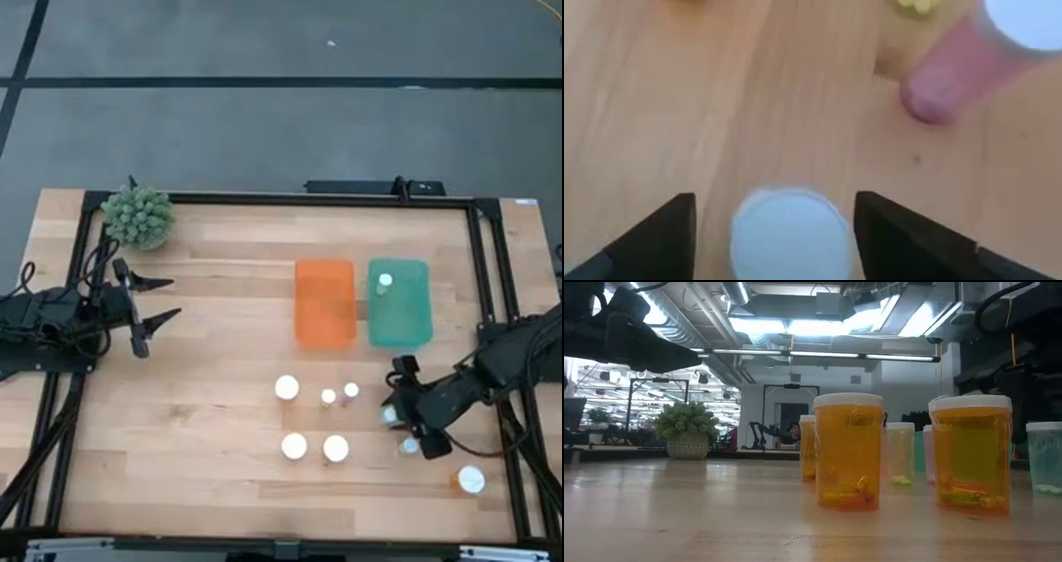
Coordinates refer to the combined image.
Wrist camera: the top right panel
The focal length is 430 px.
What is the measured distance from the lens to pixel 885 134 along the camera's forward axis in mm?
165

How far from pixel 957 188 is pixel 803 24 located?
0.084 meters

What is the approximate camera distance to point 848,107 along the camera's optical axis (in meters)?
0.165

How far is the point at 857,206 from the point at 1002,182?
84 mm

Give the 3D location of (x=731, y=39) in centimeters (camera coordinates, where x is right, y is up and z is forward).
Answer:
(-3.1, 3.8, 16.2)

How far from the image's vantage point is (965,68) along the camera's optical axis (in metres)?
0.136

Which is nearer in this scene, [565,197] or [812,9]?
[565,197]

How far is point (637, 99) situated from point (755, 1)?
0.199 ft

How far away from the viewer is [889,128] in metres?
0.166

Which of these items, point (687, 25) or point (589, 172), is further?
point (687, 25)

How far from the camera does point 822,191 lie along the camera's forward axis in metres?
0.153

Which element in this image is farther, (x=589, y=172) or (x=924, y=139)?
(x=924, y=139)

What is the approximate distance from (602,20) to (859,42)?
100mm

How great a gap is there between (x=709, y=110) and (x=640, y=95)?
0.025 m

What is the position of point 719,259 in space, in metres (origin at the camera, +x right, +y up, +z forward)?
(-0.030, -0.039, 0.137)

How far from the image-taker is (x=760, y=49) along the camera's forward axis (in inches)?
6.45

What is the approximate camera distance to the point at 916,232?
8.6cm

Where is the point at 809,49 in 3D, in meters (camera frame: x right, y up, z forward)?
(-0.002, 0.035, 0.169)

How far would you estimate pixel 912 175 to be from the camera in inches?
6.39

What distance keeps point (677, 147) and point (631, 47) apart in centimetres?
4.3

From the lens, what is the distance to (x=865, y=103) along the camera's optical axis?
167 millimetres
